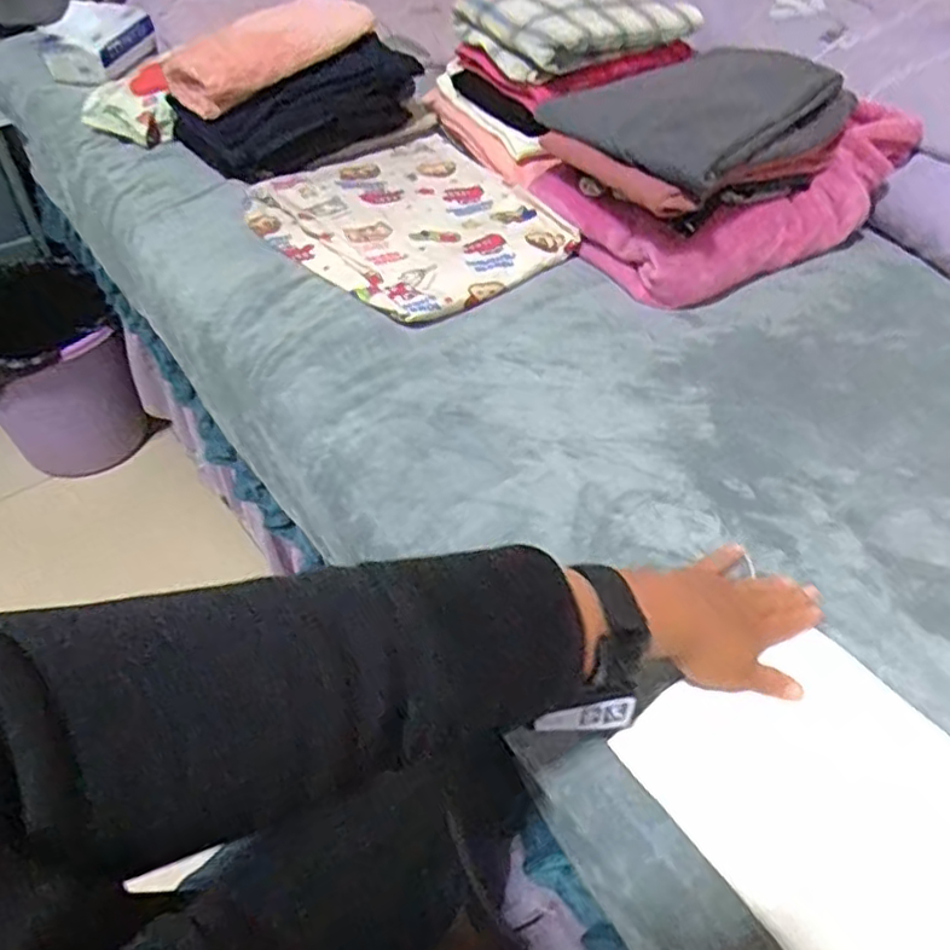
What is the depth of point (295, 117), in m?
0.910
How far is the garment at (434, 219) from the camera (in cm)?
85.3
